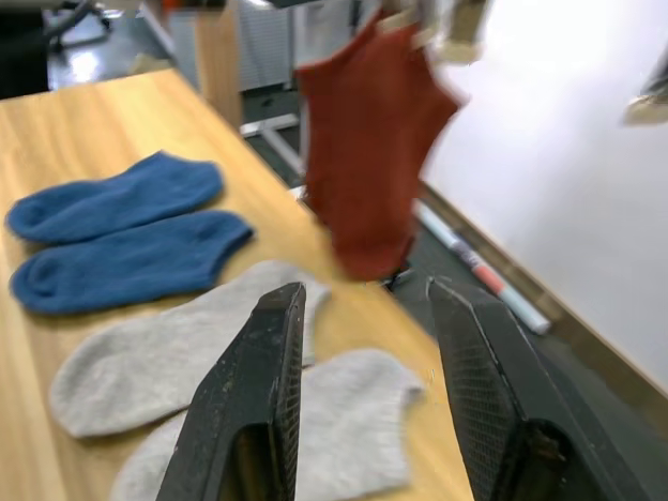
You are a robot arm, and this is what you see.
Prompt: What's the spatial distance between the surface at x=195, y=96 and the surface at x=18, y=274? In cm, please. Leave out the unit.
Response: 37.0

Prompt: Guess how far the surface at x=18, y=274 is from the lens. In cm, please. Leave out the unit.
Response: 35.3

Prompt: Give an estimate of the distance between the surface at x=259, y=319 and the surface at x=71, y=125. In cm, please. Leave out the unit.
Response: 60.3

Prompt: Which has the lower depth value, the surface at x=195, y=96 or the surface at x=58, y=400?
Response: surface at x=58, y=400

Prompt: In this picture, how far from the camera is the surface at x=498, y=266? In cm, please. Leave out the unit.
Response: 129.3

